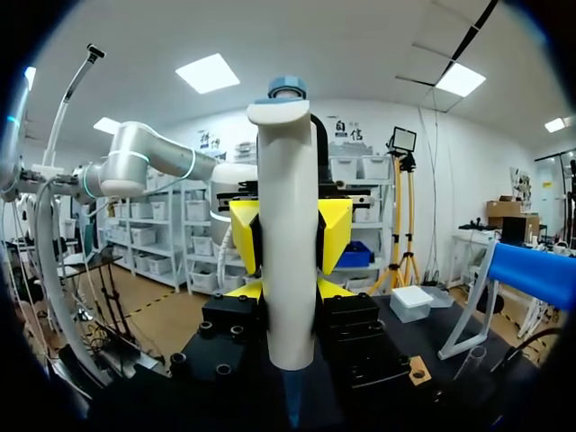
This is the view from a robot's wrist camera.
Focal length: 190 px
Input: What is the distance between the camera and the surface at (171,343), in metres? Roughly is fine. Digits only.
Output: 1.0
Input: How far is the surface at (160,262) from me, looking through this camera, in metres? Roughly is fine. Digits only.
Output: 2.2
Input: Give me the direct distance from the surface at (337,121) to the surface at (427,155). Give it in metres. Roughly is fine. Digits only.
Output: 1.4
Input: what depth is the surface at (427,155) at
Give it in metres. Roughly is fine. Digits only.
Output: 2.1
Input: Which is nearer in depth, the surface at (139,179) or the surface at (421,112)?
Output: surface at (139,179)
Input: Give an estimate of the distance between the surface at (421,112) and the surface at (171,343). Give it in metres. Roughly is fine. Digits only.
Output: 4.0
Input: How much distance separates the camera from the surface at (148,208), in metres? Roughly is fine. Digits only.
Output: 2.3
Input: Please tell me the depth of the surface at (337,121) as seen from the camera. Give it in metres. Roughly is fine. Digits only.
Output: 2.3
